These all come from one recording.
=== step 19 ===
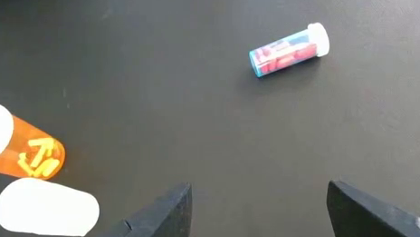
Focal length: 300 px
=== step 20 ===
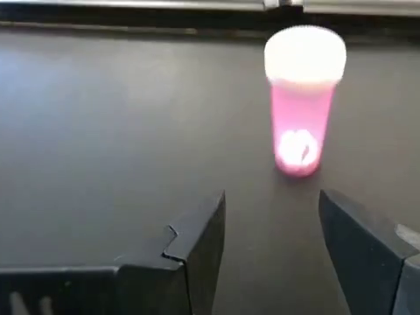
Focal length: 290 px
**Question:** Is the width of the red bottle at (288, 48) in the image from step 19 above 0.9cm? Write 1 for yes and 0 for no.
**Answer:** 1

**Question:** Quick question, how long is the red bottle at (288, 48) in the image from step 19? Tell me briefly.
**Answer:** around 6.7cm

